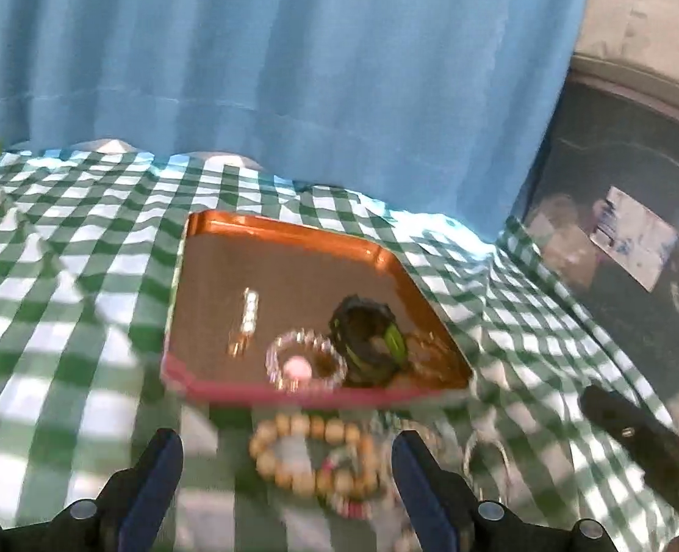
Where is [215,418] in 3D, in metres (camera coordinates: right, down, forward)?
(-0.074, 0.085, 0.204)

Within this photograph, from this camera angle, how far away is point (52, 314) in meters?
0.22

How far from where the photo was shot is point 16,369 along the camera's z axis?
166 millimetres

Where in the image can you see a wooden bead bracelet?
(313, 455)

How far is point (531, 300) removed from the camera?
1.887ft

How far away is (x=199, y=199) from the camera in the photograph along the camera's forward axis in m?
0.45

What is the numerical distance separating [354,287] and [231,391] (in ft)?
0.71

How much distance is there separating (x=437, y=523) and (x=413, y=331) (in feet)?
0.98

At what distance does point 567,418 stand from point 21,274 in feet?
1.81

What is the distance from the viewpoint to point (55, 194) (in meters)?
0.37

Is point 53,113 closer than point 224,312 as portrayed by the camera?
No

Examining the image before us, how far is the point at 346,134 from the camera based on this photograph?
1.820 ft

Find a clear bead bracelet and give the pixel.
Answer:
(305, 358)

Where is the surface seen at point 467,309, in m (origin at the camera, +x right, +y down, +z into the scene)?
(0.155, 0.037, 0.434)

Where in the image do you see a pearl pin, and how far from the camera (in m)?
[248, 311], 0.302 m

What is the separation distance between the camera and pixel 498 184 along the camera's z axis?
63.5 cm

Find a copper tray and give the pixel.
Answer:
(283,262)

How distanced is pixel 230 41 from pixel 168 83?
115mm

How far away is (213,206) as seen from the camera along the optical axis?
448 mm

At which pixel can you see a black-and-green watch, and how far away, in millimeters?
(365, 343), 279 millimeters

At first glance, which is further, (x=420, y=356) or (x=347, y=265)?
(x=347, y=265)

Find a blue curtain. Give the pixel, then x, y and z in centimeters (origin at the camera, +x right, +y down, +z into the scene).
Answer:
(253, 43), at (-11.6, -36.8, 49.4)
